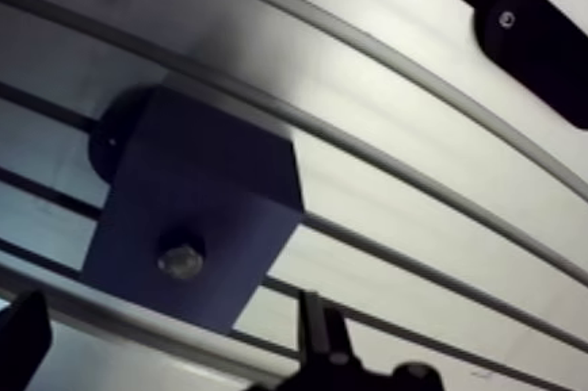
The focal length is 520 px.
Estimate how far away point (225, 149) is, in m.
0.218
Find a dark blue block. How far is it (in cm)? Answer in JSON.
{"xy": [203, 195], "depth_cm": 20.1}
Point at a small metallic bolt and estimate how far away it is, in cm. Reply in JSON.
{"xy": [180, 263], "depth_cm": 20.9}
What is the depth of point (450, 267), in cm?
31.1
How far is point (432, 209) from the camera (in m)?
0.287
